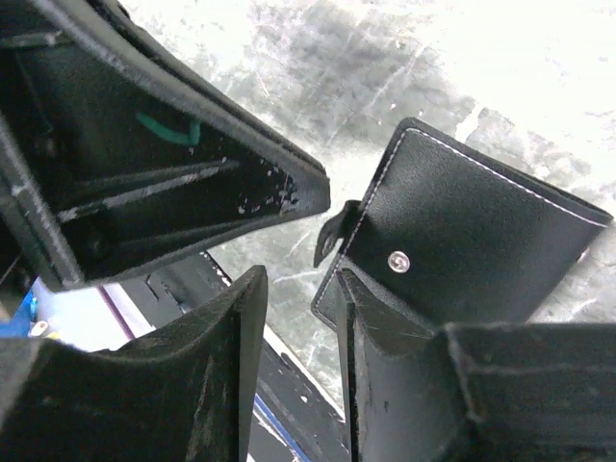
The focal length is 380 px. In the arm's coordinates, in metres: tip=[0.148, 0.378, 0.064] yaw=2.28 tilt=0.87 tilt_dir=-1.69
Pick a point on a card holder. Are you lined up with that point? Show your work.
Card holder: pixel (456, 235)
Where the gripper would land, going straight down: (343, 254)
Error right in the image ~ 0.047 m
Error up in the image ~ 0.016 m
Image right, in the arm's axes = (cos(yaw), sin(yaw)) = (cos(2.28), sin(2.28)) = (-0.651, 0.759)
Image up, in the arm's axes = (-sin(yaw), cos(yaw)) = (-0.759, -0.651)
Move = error right * image right + error up * image up = 0.047 * (-0.651, 0.759) + 0.016 * (-0.759, -0.651) = (-0.043, 0.025) m
Target = tip + move = (0.148, 0.378) + (-0.043, 0.025) = (0.105, 0.403) m
Distance to move = sqrt((-0.043)**2 + 0.025**2) = 0.050 m
Lined up (within 0.02 m)? 0.050 >= 0.02, so no
